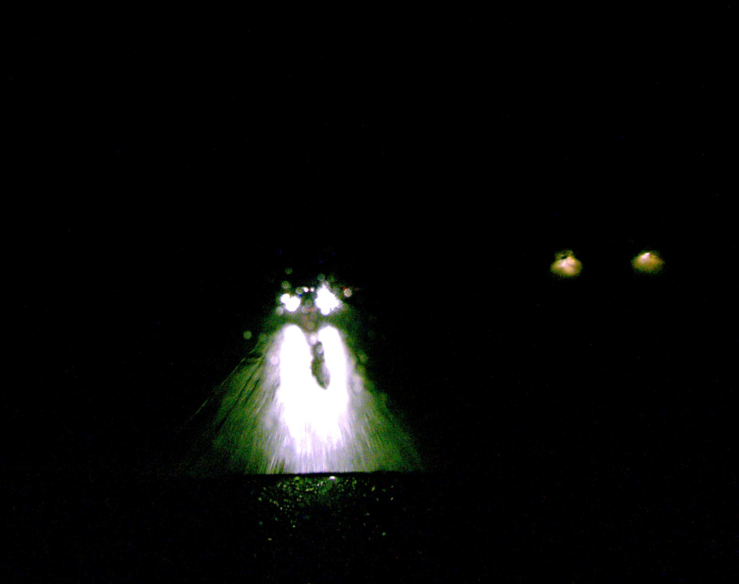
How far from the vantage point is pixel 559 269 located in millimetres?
75435

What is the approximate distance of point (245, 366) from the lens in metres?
7.55

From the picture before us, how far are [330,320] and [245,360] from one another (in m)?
8.73

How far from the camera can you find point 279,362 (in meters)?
7.97

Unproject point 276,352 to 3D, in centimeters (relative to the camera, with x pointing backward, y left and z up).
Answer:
(-913, 235, -153)

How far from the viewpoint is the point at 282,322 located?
53.2ft

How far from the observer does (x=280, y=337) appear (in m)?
11.5

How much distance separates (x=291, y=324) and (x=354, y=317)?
13.3ft

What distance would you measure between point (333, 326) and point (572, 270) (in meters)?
72.5

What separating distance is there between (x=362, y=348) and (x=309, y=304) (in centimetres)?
754

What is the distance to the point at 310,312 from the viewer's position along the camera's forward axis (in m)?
15.5

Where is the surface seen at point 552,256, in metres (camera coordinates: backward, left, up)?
(-75.25, -33.43, 6.66)

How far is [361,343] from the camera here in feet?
34.5

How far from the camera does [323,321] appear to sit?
1682 centimetres

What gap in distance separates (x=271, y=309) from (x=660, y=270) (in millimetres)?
80350

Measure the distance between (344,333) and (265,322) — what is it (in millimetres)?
5270

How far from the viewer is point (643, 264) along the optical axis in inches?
3054

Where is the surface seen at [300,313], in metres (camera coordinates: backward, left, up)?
(-15.52, 2.95, -0.94)
